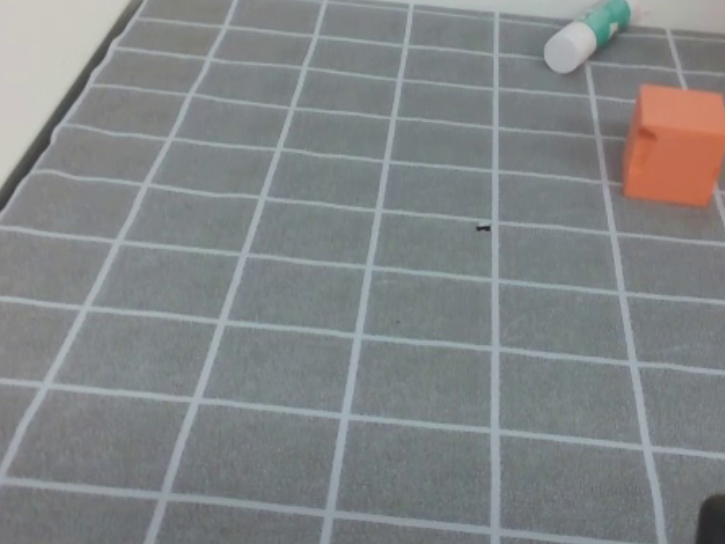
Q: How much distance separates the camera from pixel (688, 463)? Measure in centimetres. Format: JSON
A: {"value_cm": 30.8}
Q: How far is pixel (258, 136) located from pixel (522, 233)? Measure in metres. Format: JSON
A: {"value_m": 0.132}
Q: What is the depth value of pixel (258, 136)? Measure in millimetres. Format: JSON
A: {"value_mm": 454}
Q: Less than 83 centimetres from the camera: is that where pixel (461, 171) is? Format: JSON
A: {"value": true}
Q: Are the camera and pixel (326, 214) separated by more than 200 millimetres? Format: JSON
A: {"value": true}
